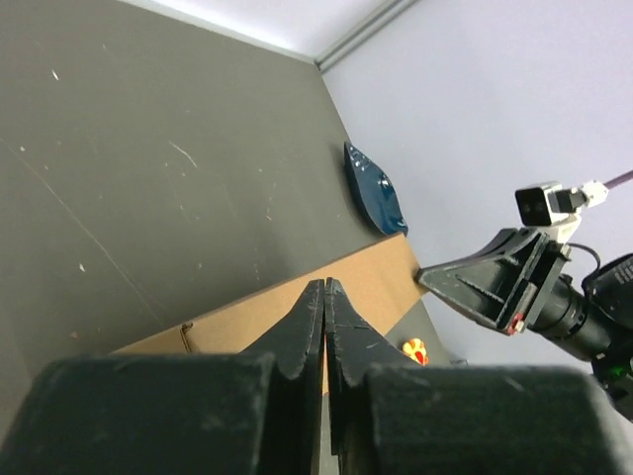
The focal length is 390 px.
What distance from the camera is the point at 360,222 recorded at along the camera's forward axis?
0.706 m

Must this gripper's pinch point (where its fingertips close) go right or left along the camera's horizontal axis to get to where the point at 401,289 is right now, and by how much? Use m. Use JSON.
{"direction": "right", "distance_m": 0.065}

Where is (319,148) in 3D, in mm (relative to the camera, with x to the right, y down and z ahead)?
(-3, -159, 689)

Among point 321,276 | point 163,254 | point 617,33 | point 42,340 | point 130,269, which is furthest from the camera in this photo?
point 617,33

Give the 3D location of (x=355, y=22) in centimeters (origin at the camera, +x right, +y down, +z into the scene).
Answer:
(6.9, -44.0, 78.1)

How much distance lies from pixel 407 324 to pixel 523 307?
38.1cm

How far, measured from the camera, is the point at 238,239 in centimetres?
45.7

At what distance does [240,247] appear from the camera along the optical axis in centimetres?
45.5

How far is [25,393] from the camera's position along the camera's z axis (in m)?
0.256

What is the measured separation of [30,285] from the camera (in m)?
0.280

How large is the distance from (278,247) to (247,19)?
39.4 centimetres

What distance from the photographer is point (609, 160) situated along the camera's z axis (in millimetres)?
626

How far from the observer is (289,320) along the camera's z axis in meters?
0.101

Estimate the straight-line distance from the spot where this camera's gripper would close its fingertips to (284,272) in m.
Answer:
0.355

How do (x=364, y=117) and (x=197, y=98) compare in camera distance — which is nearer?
(x=197, y=98)

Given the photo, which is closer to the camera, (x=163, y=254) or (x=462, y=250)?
(x=163, y=254)

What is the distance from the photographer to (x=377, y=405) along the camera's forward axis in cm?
3.2

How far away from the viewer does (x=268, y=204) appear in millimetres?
524

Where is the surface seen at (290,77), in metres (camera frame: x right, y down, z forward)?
(-0.057, -0.292, 0.701)

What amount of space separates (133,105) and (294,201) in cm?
24.5

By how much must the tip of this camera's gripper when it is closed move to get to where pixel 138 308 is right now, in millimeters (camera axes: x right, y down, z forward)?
(-161, 42, 187)

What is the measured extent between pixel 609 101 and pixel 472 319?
50.6 centimetres

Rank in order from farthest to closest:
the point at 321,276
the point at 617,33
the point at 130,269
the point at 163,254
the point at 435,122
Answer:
the point at 435,122 → the point at 617,33 → the point at 163,254 → the point at 130,269 → the point at 321,276

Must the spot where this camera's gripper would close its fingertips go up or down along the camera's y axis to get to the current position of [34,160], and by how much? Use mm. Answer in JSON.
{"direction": "up", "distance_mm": 83}

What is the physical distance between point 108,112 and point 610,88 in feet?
2.365

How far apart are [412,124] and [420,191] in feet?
0.454

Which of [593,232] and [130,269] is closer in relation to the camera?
[130,269]
